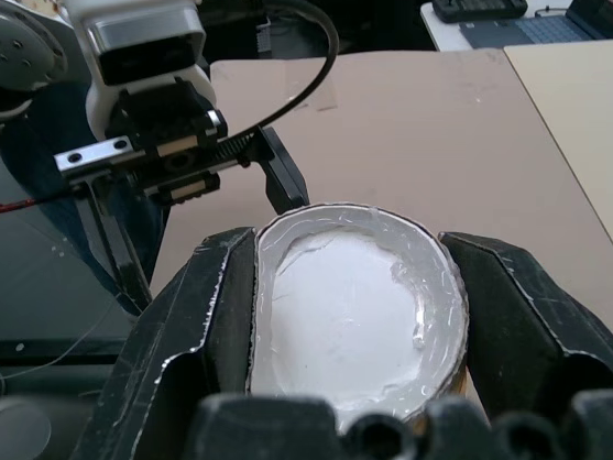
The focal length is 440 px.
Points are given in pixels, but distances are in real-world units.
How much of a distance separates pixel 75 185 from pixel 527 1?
1141 millimetres

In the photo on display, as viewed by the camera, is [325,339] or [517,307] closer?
[517,307]

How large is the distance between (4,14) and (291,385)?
0.26m

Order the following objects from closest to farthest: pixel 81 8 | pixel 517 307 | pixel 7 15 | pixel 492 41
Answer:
pixel 517 307
pixel 81 8
pixel 7 15
pixel 492 41

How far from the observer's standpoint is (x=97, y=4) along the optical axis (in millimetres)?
148

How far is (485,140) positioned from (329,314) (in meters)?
0.42

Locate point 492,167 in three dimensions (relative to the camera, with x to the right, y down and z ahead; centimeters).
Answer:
(18.6, -6.2, 42.8)

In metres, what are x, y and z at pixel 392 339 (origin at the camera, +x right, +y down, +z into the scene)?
(0.018, 0.023, 0.092)

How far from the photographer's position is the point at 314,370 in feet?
0.30

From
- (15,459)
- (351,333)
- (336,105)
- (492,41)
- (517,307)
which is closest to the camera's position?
(517,307)

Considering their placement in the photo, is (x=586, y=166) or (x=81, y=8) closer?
(x=81, y=8)

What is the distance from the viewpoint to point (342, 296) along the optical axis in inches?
3.99

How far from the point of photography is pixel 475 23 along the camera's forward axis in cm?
95.0

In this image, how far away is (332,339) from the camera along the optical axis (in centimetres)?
9.6

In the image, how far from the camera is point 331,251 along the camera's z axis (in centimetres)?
10.8

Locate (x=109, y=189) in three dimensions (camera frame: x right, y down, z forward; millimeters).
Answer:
(-86, -18, 192)

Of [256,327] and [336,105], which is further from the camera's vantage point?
[336,105]

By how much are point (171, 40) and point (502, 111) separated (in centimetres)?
42.9

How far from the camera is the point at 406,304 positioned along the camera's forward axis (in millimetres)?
96

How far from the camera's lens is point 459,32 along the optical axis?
36.61 inches

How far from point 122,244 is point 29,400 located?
33.6 cm

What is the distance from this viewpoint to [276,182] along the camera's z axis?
0.22 m
